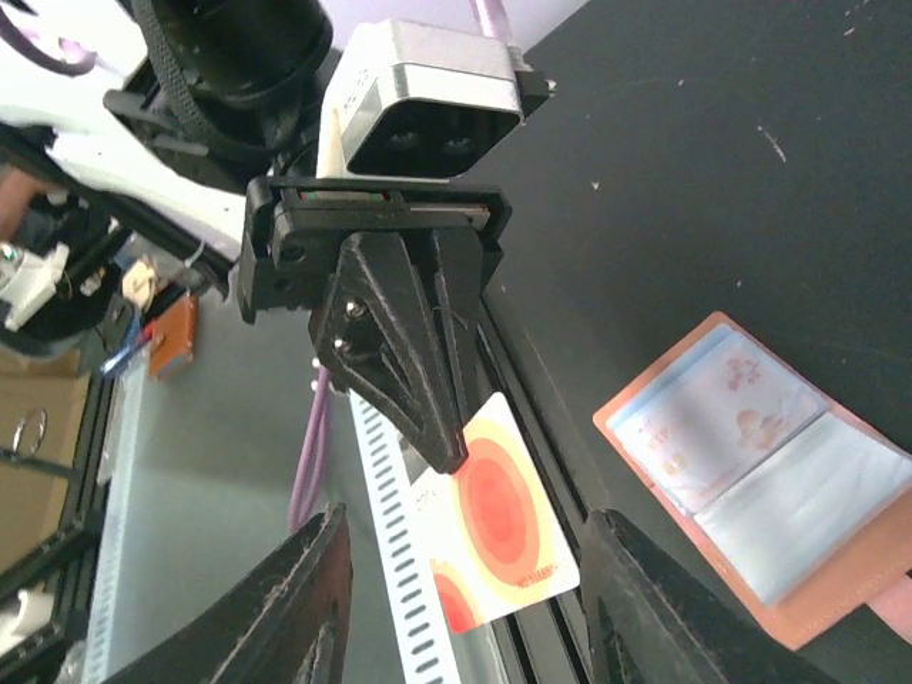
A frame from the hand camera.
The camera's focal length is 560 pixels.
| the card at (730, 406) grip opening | 9.3 cm |
